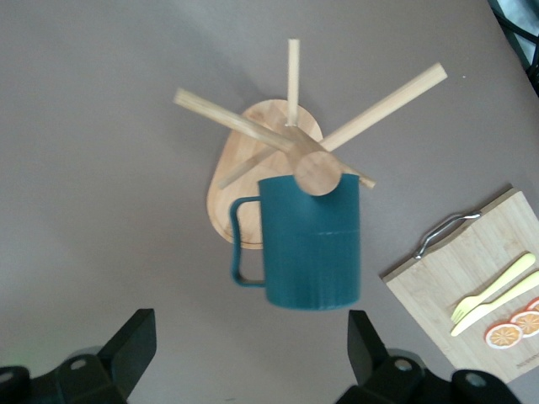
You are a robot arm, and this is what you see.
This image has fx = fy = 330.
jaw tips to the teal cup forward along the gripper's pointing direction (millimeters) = 65
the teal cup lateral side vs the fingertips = right
